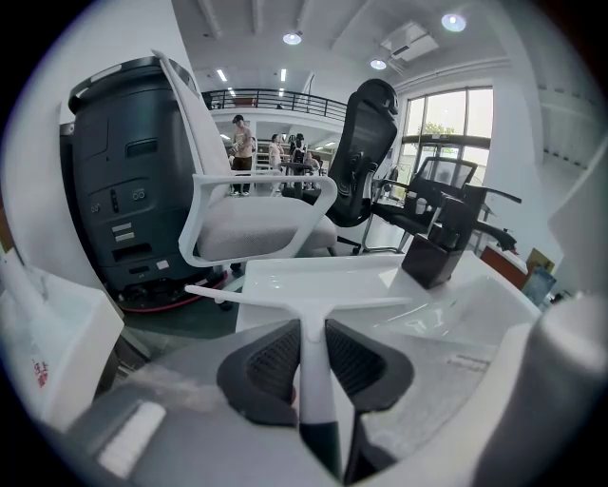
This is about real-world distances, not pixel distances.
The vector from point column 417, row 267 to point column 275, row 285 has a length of 216 mm.
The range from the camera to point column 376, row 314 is 146 mm.
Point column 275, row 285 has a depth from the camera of 162 mm.
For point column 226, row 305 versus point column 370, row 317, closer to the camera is point column 370, row 317.
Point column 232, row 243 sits 346 mm from the camera.
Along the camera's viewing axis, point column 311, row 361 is 89 mm out.
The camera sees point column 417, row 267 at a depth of 194 mm.
